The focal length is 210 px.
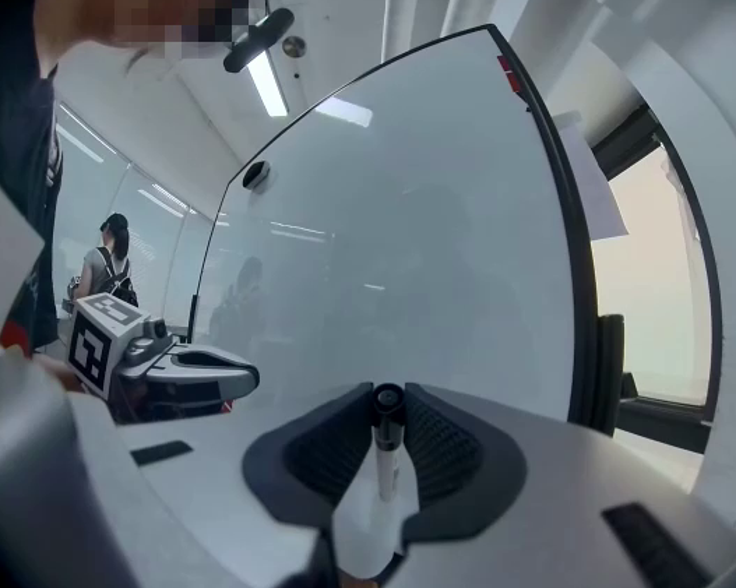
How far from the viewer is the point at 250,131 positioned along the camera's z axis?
2.333 metres

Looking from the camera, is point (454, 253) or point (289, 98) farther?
point (289, 98)

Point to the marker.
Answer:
[386,453]

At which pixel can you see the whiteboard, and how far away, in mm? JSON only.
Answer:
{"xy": [414, 231], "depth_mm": 233}

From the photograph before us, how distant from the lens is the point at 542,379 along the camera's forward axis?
13.6cm

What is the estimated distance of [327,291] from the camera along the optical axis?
305 millimetres

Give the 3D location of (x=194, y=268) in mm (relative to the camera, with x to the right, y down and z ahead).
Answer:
(-2739, -352, 2825)

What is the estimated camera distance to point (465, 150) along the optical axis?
205 millimetres

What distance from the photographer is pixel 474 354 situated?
17.6 centimetres

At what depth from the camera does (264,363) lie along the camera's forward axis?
1.265 ft

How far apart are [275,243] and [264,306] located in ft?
0.445

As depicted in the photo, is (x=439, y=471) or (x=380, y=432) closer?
(x=439, y=471)

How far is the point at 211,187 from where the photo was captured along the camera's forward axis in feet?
9.054

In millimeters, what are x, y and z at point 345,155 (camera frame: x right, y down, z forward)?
(-45, -254, 342)

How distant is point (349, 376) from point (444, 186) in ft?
0.850

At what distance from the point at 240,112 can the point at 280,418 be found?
11.149ft

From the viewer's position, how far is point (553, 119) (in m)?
0.141

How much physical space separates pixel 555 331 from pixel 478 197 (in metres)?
0.152

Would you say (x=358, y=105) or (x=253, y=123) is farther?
(x=253, y=123)
